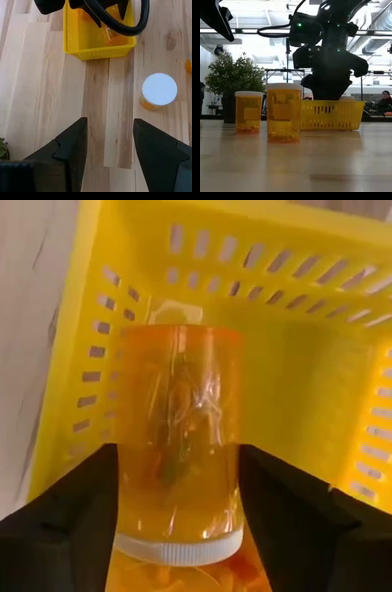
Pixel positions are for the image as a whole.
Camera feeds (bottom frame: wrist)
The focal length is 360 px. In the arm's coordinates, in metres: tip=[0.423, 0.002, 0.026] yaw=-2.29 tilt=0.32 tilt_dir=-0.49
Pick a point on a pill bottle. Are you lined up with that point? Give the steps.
Pill bottle: at (175, 418)
Going straight down, the gripper lands at: (184, 456)
Gap right in the picture ≈ -0.003 m
Gap up in the picture ≈ 0.013 m
Picture right, in the arm's axes = (cos(yaw), sin(yaw)) = (cos(-2.29), sin(-2.29)) = (-0.659, -0.752)
Picture up, in the arm's axes = (-sin(yaw), cos(yaw)) = (0.752, -0.659)
Move = gap right × picture right + gap up × picture up = -0.003 × (-0.659, -0.752) + 0.013 × (0.752, -0.659) = (0.012, -0.006) m
New position = tip + move = (0.423, 0.002) + (0.012, -0.006) = (0.435, -0.004) m
Length of the move = √(0.012² + (-0.006)²) = 0.013 m
Lined up (within 0.02 m)? 0.013 < 0.02, so yes
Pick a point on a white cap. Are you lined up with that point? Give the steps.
White cap: at (181, 552)
Going straight down, the gripper lands at: (184, 456)
Gap right in the picture ≈ -0.001 m
Gap up in the picture ≈ -0.021 m
Picture right, in the arm's axes = (cos(yaw), sin(yaw)) = (cos(-2.29), sin(-2.29)) = (-0.659, -0.752)
Picture up, in the arm's axes = (-sin(yaw), cos(yaw)) = (0.752, -0.659)
Move = gap right × picture right + gap up × picture up = -0.001 × (-0.659, -0.752) + (-0.021) × (0.752, -0.659) = (-0.015, 0.015) m
New position = tip + move = (0.423, 0.002) + (-0.015, 0.015) = (0.408, 0.017) m
Length of the move = √((-0.015)² + 0.015²) = 0.021 m
Lined up (within 0.02 m)? 0.021 ≥ 0.02, so no
